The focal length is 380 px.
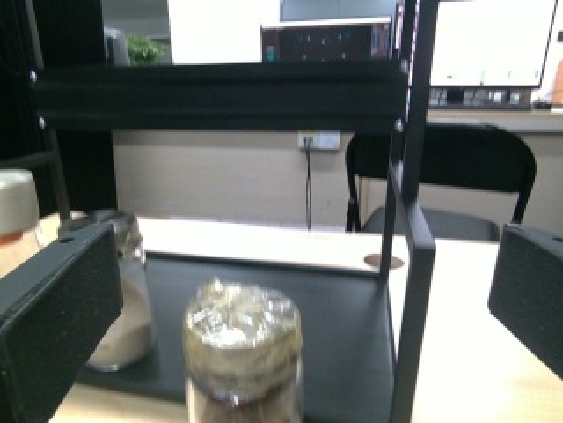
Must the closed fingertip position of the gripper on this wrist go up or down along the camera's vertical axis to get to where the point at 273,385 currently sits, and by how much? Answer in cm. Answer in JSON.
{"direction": "down", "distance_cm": 8.2}

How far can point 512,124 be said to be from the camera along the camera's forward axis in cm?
159.5

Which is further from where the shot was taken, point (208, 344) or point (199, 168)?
point (199, 168)

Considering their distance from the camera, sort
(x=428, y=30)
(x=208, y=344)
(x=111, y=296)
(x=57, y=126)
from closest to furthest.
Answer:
1. (x=111, y=296)
2. (x=208, y=344)
3. (x=428, y=30)
4. (x=57, y=126)

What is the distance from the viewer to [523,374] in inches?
13.19

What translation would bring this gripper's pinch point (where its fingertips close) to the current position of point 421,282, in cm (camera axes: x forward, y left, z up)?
(9.4, -6.9, -3.1)

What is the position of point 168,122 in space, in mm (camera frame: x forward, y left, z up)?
(443, 133, 104)

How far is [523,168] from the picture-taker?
1.01 meters

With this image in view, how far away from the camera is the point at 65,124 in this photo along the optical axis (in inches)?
19.56

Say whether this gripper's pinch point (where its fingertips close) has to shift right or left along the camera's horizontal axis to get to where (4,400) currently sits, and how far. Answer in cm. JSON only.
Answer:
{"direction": "left", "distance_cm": 4.7}

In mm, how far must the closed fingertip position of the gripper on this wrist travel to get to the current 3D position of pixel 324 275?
374

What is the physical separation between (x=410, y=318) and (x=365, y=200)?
1.59 m

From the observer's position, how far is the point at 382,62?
0.37 meters

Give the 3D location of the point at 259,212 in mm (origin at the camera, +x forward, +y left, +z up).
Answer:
(1917, 112, -4)

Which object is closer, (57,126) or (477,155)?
(57,126)

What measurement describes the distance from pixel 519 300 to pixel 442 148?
107.7 cm

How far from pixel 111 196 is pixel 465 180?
4.561 feet

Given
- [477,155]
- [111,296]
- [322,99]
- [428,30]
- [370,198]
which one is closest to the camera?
[111,296]

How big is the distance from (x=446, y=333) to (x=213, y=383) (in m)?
0.28

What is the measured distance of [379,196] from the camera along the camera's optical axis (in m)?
1.75

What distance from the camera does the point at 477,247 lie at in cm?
59.0

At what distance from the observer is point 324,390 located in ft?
0.99

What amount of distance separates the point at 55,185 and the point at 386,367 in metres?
0.51

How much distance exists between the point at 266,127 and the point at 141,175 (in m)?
1.74

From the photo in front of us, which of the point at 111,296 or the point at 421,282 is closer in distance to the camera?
the point at 111,296

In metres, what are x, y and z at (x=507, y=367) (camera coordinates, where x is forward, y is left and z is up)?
(0.343, -0.200, -0.138)

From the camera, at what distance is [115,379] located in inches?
11.97
